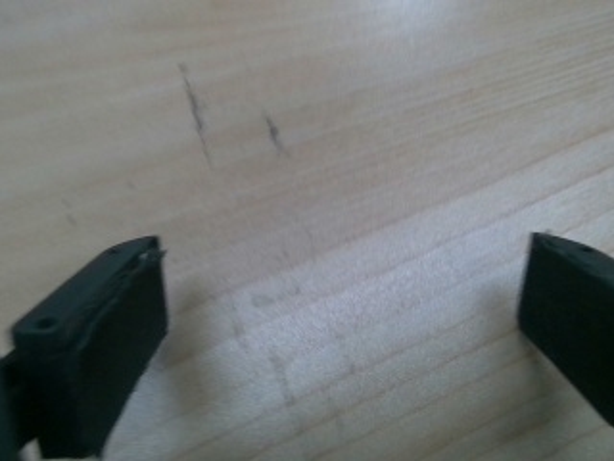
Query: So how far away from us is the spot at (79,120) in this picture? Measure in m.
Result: Roughly 0.138 m
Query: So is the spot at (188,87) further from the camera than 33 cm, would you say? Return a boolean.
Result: False
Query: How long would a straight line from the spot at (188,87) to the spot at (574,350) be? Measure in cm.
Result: Roughly 13.1 cm
